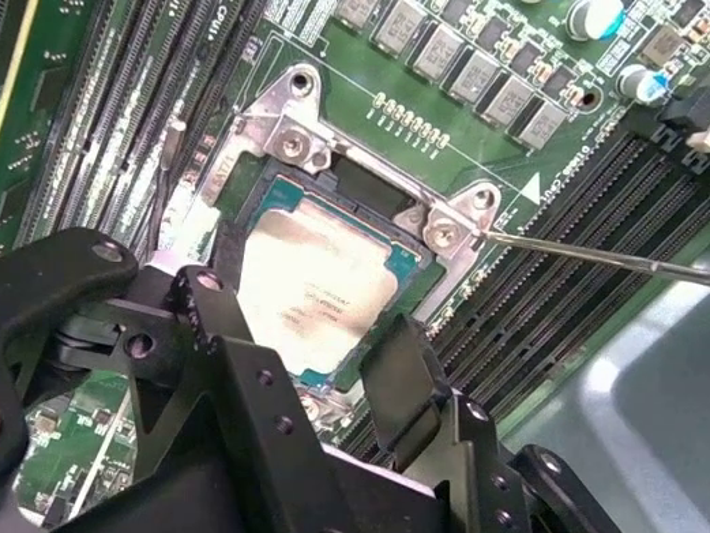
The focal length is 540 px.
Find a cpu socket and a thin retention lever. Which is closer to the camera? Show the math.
Cpu socket: pixel (378, 192), depth ≈ 14.2 cm
Thin retention lever: pixel (608, 256), depth ≈ 10.9 cm
Compare the depths: 10.9 < 14.2
Answer: thin retention lever
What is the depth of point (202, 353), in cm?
9.5
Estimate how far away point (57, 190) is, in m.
0.14
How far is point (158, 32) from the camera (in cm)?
12.5
